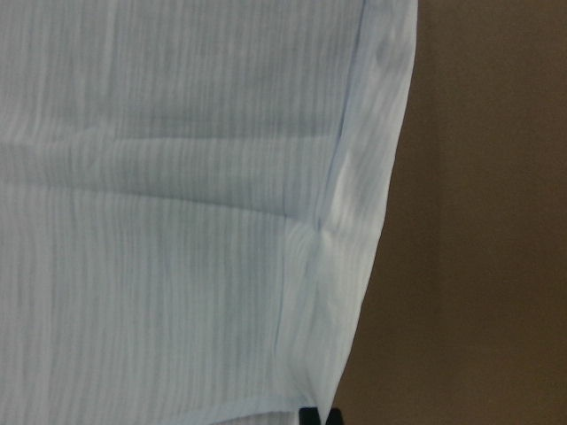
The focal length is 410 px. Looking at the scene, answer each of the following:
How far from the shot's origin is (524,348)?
0.624ft

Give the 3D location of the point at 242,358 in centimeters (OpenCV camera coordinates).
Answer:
(-2.0, 7.1, 19.7)

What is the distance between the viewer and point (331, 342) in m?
0.18

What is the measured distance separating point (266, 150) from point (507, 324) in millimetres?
139

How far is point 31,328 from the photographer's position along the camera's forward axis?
0.20 metres

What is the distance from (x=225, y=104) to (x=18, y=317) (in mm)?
147

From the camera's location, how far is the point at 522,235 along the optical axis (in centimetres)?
19.0

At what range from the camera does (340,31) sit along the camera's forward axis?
7.59 inches

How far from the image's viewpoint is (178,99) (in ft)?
0.65

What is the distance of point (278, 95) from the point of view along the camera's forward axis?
0.20 meters

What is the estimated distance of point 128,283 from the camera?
200mm

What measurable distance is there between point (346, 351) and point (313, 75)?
12.7 centimetres

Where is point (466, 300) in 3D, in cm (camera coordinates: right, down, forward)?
(8.5, 4.2, 19.1)

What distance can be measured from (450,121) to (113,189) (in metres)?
0.16

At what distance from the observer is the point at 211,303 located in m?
0.20

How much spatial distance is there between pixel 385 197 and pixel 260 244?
0.208 feet

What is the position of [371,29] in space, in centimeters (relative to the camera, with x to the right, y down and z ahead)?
(4.0, -8.5, 19.1)

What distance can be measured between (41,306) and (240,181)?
11.7 centimetres
